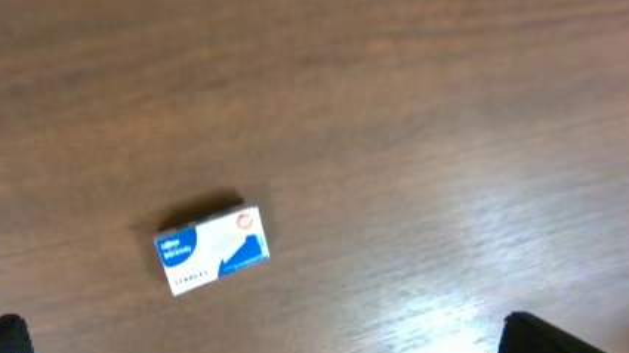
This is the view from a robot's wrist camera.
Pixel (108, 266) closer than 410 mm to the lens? Yes
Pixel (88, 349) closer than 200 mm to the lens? No
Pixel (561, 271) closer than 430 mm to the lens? Yes
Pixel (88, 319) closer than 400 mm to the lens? Yes
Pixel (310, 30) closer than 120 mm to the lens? No
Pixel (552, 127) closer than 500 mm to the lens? Yes
